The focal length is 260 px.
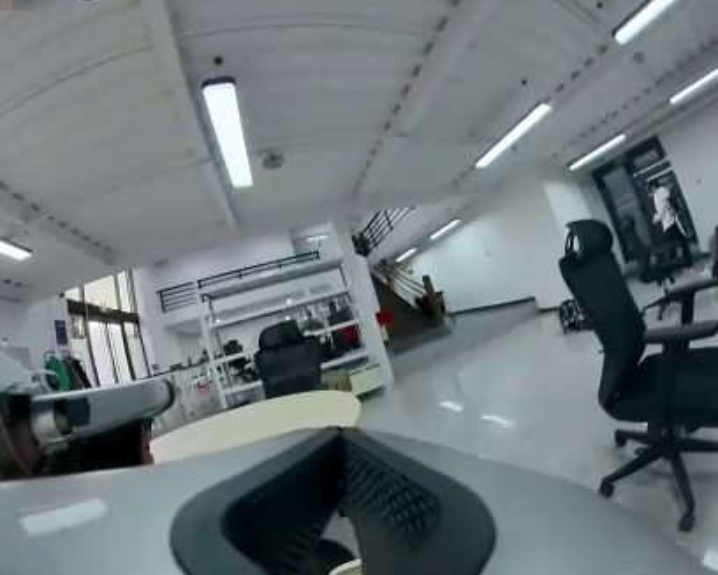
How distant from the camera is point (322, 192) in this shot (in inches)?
148.28

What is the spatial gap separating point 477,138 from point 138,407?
13.707 ft

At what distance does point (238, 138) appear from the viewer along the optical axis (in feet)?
5.621

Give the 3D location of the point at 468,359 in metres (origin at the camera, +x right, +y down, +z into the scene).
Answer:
(1.585, 1.023, 3.607)

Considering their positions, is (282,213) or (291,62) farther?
(282,213)

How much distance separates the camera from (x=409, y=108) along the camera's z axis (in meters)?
2.271

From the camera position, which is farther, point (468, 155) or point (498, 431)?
point (468, 155)

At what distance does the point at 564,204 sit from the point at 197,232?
6.086 m

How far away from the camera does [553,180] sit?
4141 mm

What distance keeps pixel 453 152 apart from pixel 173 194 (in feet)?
11.924

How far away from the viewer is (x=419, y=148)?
3224mm

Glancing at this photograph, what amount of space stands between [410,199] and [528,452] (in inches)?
155.58

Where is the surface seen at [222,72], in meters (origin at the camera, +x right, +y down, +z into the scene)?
(-0.916, -1.495, 1.433)

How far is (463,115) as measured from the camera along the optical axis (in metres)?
2.694

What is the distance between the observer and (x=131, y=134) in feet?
5.003

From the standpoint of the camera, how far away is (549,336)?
3.214 metres

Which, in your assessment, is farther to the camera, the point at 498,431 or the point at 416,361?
the point at 416,361

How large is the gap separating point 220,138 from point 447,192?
3.928m

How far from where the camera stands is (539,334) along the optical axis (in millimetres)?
3520

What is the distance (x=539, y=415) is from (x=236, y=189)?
144.38 inches

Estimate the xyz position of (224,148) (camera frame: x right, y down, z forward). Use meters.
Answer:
(-1.001, -1.061, 1.755)

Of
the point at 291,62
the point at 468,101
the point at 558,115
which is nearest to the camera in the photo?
the point at 291,62

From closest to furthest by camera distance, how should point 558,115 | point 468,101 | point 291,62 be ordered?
1. point 291,62
2. point 468,101
3. point 558,115
